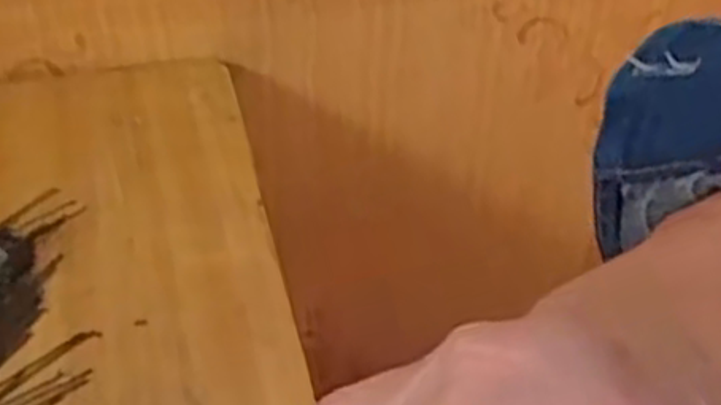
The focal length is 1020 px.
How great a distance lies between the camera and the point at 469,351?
122mm

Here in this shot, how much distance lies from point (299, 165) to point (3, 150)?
0.480ft

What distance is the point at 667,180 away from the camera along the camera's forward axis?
26.1 cm

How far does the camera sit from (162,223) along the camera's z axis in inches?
13.98

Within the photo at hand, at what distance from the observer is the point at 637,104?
0.941 ft

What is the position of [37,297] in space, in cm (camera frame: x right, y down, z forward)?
(-10.3, 3.0, 31.8)

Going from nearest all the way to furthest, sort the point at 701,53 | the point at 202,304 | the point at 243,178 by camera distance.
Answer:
the point at 701,53
the point at 202,304
the point at 243,178

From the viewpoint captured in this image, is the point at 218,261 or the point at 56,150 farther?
the point at 56,150

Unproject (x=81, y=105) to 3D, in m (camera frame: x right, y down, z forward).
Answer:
(-0.115, -0.040, 0.419)

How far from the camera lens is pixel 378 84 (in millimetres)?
474

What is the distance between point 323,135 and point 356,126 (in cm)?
1.6

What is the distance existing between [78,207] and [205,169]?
0.176ft

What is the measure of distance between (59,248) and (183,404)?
3.25 inches

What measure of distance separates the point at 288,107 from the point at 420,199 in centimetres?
8.6

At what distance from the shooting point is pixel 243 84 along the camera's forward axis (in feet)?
1.508

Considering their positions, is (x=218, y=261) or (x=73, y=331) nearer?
(x=73, y=331)

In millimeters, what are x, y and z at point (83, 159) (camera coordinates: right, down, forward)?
(-105, -16, 382)

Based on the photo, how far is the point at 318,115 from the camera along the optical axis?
47.7cm

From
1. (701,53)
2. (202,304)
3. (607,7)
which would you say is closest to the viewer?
(701,53)

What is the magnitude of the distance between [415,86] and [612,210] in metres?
0.198

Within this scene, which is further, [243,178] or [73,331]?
[243,178]

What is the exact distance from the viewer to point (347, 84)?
0.470 metres

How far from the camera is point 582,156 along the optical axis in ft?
1.685
